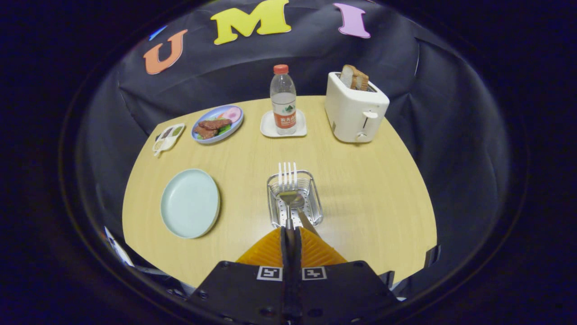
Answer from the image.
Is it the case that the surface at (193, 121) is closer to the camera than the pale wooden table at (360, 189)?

no

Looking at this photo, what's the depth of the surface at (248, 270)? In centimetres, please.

5.8 centimetres from the camera.

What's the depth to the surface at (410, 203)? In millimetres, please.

Estimated at 276 millimetres.

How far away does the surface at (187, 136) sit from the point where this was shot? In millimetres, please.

Maybe 452 millimetres.

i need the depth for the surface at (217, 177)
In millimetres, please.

The camera is 346 millimetres from the surface at (217, 177).

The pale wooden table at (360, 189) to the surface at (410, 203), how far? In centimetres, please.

Around 16.2 centimetres, point to point.

